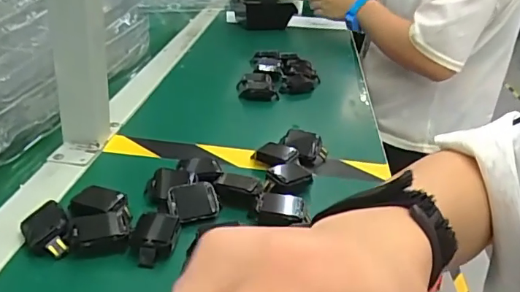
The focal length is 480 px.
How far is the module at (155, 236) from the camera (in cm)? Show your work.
Edge pixels: (151, 211), (151, 267)
Real size ≈ 4.2 cm
Size in pixels = 267 − 211 = 56 px
Depth = focal length × real size ÷ size in pixels = 480 × 4.2 ÷ 56 = 36.0 cm
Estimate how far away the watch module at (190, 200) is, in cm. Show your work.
Edge pixels: (167, 207), (217, 197)
Real size ≈ 4.4 cm
Size in pixels = √((217 − 167)² + (207 − 197)²) = 51 px
Depth = focal length × real size ÷ size in pixels = 480 × 4.4 ÷ 51 = 41.4 cm
